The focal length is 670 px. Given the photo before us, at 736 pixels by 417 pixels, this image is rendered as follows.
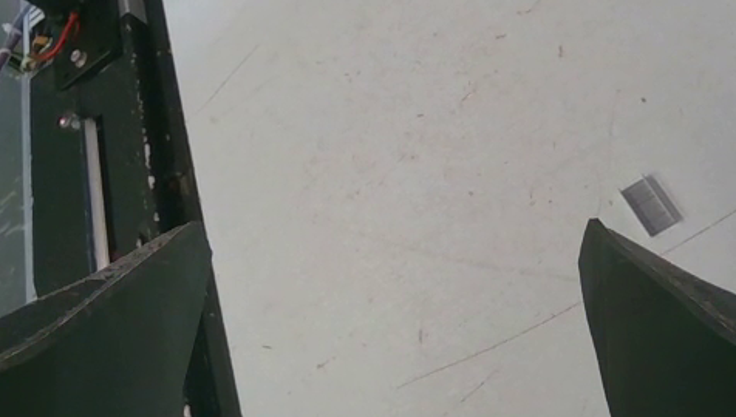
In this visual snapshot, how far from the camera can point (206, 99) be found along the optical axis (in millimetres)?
474

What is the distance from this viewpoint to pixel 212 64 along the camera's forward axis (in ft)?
1.591

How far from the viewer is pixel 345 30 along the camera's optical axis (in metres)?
0.427

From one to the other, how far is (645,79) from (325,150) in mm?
185

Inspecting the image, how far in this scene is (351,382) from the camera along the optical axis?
0.346 meters

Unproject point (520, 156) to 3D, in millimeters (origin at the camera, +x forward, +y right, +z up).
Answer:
(337, 78, 27)

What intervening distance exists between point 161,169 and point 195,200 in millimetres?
43

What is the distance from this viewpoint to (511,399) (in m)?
0.302

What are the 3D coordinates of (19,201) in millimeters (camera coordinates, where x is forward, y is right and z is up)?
(542, -277, 6)

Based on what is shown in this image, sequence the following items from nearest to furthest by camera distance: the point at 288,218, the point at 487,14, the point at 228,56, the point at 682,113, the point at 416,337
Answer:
the point at 682,113 → the point at 416,337 → the point at 487,14 → the point at 288,218 → the point at 228,56

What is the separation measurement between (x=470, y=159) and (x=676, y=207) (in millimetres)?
105

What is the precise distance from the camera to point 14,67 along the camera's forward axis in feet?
2.030

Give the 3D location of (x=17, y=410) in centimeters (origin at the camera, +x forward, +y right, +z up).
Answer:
(7.8, -3.9, -2.3)

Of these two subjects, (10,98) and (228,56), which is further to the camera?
(10,98)

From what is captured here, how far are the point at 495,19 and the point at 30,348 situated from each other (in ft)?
1.089

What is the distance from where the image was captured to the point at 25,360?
0.081 metres

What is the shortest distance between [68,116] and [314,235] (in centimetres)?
27.6

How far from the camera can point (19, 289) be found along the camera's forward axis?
0.504 meters

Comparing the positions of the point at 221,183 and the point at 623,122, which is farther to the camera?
the point at 221,183

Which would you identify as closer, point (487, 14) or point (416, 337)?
point (416, 337)

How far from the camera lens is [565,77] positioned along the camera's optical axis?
0.337 meters

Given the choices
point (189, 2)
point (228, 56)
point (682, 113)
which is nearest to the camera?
point (682, 113)

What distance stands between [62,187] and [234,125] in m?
0.163
